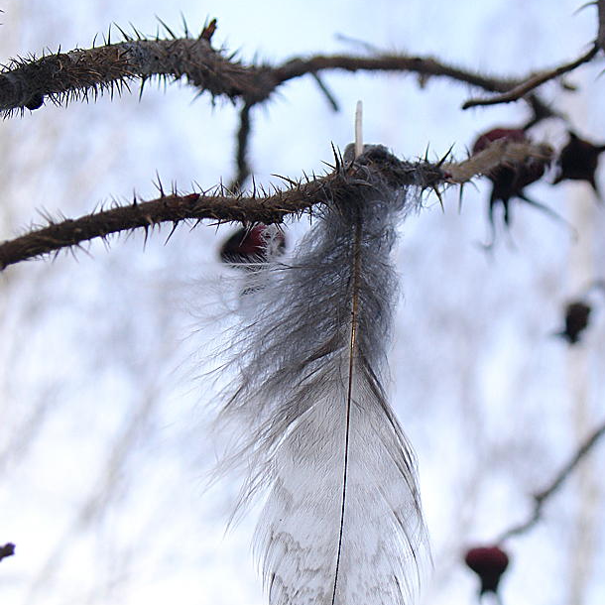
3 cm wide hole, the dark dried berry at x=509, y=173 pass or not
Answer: Yes.
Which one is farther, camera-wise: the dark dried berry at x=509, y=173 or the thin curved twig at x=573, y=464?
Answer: The thin curved twig.
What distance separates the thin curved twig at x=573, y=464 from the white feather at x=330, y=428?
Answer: 10 cm.
